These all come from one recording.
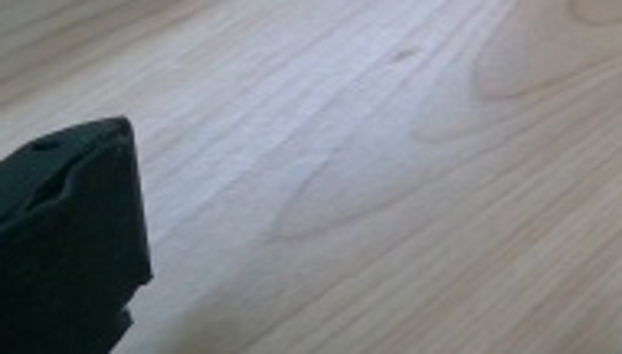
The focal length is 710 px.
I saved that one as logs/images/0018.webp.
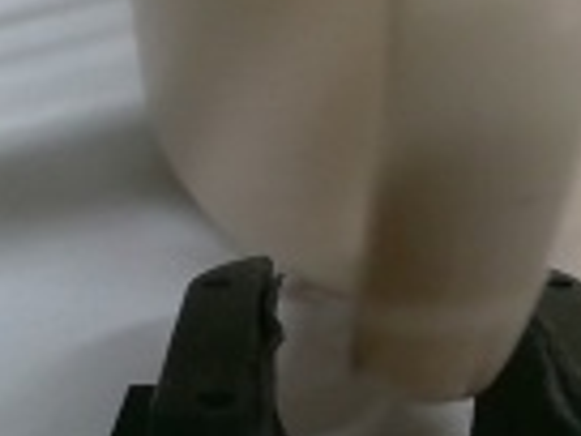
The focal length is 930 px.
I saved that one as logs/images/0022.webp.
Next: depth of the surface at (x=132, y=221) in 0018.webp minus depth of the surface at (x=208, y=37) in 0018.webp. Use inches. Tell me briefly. -2.0 inches.
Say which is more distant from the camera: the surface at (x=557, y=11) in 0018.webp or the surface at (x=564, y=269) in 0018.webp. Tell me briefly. the surface at (x=557, y=11) in 0018.webp
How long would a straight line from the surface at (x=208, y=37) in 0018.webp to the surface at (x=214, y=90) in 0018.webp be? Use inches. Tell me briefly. It's about 0.5 inches.
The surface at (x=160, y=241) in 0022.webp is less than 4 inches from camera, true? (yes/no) no
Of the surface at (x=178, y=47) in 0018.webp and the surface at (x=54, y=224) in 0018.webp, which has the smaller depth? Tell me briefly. The nearer one is the surface at (x=54, y=224) in 0018.webp.
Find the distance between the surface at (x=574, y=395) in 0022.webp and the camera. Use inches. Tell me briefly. I'd estimate 2.9 inches.
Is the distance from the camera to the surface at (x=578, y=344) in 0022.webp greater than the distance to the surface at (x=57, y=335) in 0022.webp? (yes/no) no
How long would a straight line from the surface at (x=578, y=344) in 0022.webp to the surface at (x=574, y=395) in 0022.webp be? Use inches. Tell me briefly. About 0.3 inches.
